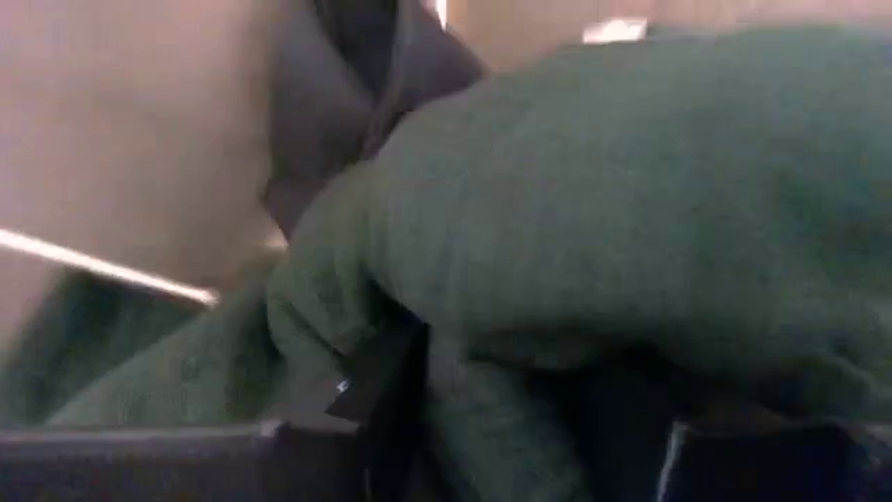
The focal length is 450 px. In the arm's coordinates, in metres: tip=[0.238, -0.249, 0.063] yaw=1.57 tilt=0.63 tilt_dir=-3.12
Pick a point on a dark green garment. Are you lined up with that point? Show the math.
Dark green garment: at (627, 209)
Spot straight below the gripper: (495, 330)
Gap right in the image ≈ 0.015 m
Gap up in the image ≈ 0.013 m
Image right, in the arm's axes = (cos(yaw), sin(yaw)) = (cos(1.57), sin(1.57)) = (0.001, 1.000)
Image up, in the arm's axes = (-sin(yaw), cos(yaw)) = (-1.000, 0.001)
Move = gap right × image right + gap up × image up = 0.015 × (0.001, 1.000) + 0.013 × (-1.000, 0.001) = (-0.013, 0.015) m
Target = tip + move = (0.238, -0.249) + (-0.013, 0.015) = (0.225, -0.234) m
Distance to move = √((-0.013)² + 0.015²) = 0.01985 m
Lined up (within 0.02 m)? 0.01985 < 0.02, so yes
